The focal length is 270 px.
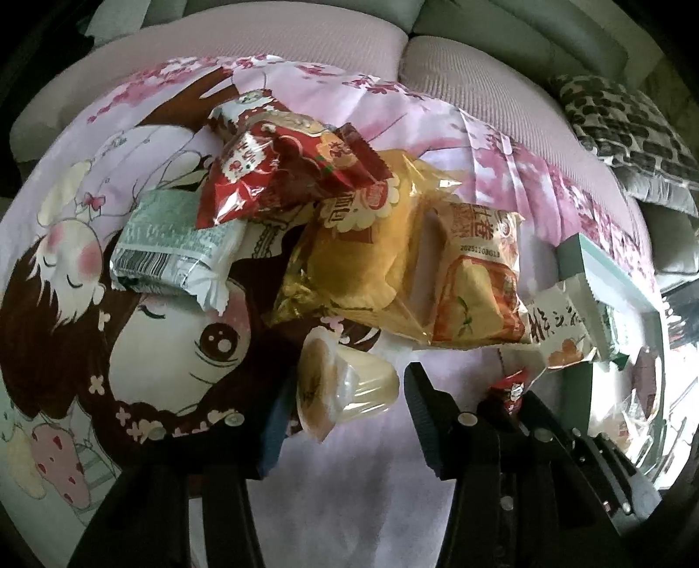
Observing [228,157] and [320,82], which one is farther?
[320,82]

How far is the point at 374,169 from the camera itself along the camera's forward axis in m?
0.09

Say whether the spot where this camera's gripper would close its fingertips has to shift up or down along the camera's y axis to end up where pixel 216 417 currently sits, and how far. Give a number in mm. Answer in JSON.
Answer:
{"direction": "down", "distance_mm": 19}

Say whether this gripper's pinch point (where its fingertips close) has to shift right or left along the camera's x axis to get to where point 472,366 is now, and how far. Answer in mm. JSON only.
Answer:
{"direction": "right", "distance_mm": 69}

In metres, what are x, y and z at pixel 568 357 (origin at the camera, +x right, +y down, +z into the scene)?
(0.130, 0.034, 0.117)

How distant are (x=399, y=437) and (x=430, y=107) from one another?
28.2 centimetres

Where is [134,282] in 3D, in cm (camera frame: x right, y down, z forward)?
(-10.4, -0.9, 10.0)

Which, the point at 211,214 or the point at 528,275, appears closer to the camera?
the point at 211,214

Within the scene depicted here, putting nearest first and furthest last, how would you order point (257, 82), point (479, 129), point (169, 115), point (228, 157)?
point (228, 157) → point (169, 115) → point (257, 82) → point (479, 129)

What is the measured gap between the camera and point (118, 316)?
0.10 meters

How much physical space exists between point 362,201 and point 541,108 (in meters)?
0.52

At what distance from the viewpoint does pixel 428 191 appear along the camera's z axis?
12.6 centimetres

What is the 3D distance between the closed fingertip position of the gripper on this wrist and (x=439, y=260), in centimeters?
7.7

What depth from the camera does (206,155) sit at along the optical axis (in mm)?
138

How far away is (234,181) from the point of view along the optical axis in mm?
89

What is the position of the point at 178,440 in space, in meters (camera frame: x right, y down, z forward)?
(-0.054, 0.045, 0.065)

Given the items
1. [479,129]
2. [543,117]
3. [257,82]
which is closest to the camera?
[257,82]

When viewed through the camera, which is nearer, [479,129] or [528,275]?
[528,275]

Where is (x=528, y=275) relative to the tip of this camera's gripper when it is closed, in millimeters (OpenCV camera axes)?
(131, -54, 33)

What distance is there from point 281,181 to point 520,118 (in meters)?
0.40

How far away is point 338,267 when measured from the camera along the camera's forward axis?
101 millimetres

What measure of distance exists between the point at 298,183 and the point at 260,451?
98mm

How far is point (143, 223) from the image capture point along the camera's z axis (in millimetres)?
100

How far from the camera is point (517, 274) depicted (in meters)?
0.12

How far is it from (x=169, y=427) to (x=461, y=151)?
0.913 ft

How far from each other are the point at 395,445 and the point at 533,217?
21.0 cm

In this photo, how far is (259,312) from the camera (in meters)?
0.12
